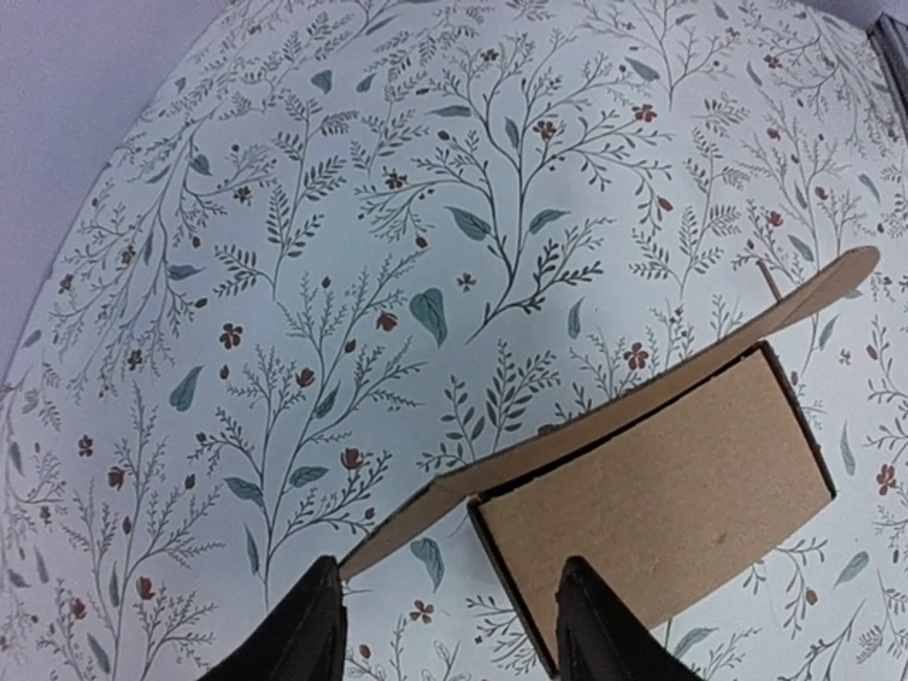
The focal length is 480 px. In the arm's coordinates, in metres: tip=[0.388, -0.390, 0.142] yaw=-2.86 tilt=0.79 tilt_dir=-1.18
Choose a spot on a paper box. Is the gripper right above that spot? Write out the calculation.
Paper box: pixel (666, 497)
Going straight down, the gripper lands at: (482, 536)
Error right in the picture ≈ 0.059 m
Error up in the picture ≈ 0.016 m
Picture right, in the arm's axes = (cos(yaw), sin(yaw)) = (cos(-2.86), sin(-2.86)) = (-0.961, -0.278)
Picture up, in the arm's axes = (-sin(yaw), cos(yaw)) = (0.278, -0.961)
Move = error right × picture right + error up × picture up = 0.059 × (-0.961, -0.278) + 0.016 × (0.278, -0.961) = (-0.052, -0.032) m
Target = tip + move = (0.388, -0.390) + (-0.052, -0.032) = (0.336, -0.422) m
Length of the move = √((-0.052)² + (-0.032)²) = 0.061 m
Lined up (within 0.02 m)? 0.061 ≥ 0.02, so no
